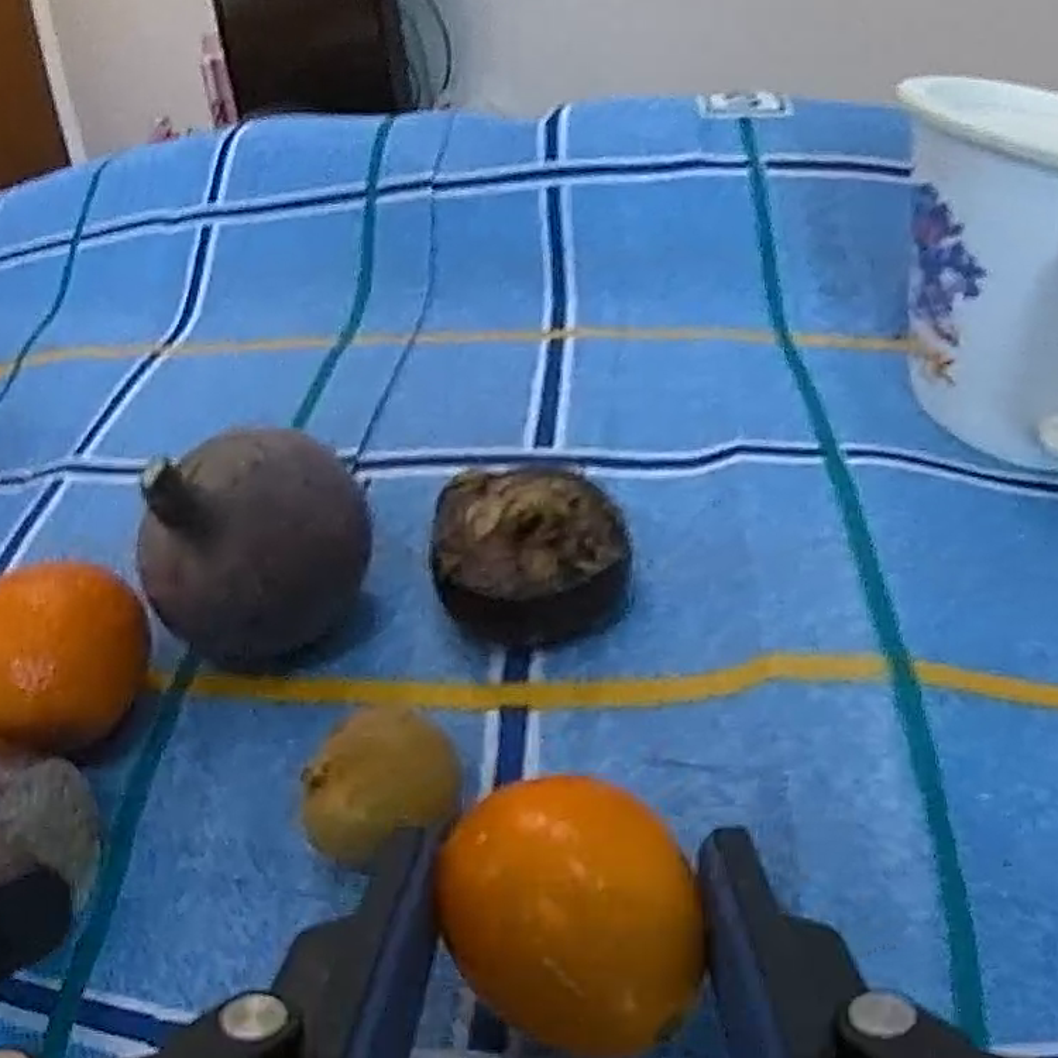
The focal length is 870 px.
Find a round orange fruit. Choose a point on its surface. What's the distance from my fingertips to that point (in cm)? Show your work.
Where the fingertips would meet: pixel (570, 874), depth ~ 12.9 cm
Round orange fruit: pixel (560, 882), depth ~ 10.4 cm
Ahead = object depth - fingertip depth = 10.4 - 12.9 = -2.5 cm
Right of the fingertips ~ -0.1 cm
Down from the fingertips ~ -0.6 cm
Straight-line distance = sqrt(ahead**2 + right**2 + down**2) = sqrt((-2.5)**2 + (-0.1)**2 + (-0.6)**2) = 2.6 cm
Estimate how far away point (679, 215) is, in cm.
29.0
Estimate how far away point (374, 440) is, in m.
0.24
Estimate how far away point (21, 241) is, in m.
0.34
